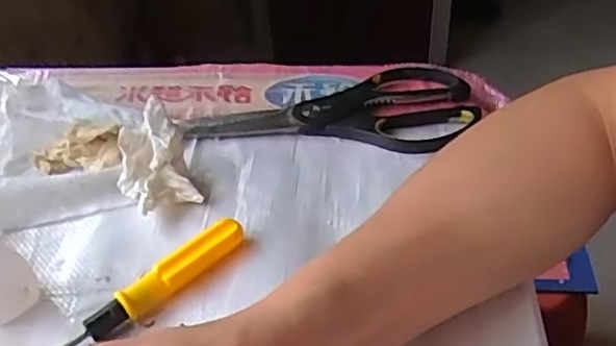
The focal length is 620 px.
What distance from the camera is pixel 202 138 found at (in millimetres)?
457

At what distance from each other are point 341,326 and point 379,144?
0.644ft

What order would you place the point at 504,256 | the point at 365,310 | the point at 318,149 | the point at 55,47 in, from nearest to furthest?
the point at 365,310
the point at 504,256
the point at 318,149
the point at 55,47

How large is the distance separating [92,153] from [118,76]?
12.0cm

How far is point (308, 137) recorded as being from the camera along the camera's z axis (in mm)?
452

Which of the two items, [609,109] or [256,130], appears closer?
[609,109]

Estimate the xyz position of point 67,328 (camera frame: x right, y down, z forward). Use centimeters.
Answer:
(-13.5, 8.7, 34.9)

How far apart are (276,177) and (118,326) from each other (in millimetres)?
142

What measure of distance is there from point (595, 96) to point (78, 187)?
1.068 ft

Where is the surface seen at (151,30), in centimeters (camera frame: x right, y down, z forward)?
(-48.8, -44.2, 194.7)

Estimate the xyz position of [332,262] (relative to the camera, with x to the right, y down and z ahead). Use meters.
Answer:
(0.011, 0.039, 0.277)

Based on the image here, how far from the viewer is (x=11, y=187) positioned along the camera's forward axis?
420mm

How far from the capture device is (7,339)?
34.4 centimetres

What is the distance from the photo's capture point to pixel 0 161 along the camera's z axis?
1.494 ft

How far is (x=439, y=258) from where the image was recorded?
11.57 inches

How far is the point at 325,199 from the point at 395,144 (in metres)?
0.066

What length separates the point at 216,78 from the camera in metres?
0.523

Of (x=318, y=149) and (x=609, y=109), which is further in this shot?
(x=318, y=149)

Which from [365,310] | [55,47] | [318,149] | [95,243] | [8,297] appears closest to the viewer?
[365,310]

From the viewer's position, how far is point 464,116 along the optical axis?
449 millimetres

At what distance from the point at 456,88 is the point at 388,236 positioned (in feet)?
0.731

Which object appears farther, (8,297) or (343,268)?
(8,297)

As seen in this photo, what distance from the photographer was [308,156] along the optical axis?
0.439 meters
